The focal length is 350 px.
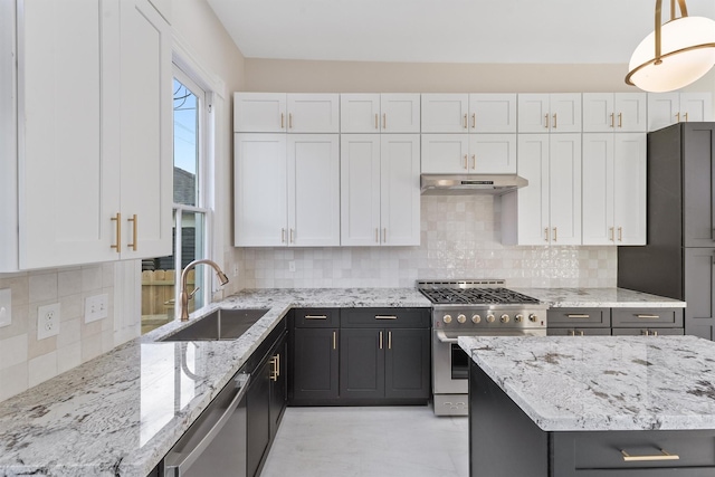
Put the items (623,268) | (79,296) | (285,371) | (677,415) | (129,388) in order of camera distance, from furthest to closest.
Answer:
(623,268)
(285,371)
(79,296)
(129,388)
(677,415)

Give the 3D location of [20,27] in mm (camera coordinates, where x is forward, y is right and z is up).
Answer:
(858, -819, 513)

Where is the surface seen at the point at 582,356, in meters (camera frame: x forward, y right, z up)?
(1.42, 0.90, -0.48)

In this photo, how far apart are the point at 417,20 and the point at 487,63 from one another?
3.45ft

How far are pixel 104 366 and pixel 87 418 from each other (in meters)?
0.48

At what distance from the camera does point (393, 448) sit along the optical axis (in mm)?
2365

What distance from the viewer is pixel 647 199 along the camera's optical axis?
3078 millimetres

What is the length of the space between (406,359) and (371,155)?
1737 mm

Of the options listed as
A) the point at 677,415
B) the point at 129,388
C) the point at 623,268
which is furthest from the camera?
the point at 623,268

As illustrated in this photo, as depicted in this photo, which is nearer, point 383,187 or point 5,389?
point 5,389

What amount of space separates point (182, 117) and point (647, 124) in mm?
3807

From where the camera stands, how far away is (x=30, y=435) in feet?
3.02

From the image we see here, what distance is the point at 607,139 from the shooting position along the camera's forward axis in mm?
3096

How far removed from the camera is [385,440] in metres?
2.45

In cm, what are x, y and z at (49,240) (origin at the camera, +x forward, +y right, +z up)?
(93, -81, -1)

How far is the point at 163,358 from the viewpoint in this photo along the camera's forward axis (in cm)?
150

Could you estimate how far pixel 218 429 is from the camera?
4.18 ft

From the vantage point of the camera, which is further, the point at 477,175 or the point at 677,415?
the point at 477,175

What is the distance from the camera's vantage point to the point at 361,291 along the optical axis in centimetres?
332

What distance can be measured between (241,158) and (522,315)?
2657 mm

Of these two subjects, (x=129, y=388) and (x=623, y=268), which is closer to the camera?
(x=129, y=388)

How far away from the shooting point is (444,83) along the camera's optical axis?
11.4 feet

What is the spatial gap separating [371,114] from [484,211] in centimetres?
144
